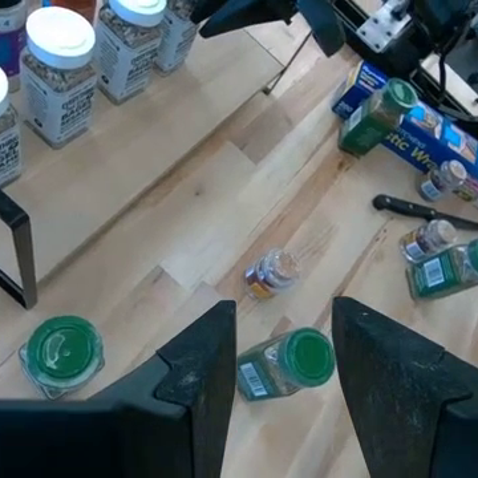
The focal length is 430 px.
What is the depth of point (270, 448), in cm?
39.7
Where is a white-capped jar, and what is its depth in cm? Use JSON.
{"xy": [59, 71], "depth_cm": 30.1}
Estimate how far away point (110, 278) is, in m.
0.397
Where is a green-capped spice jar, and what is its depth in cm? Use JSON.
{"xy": [286, 365], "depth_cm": 32.2}
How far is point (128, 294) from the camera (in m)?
0.398
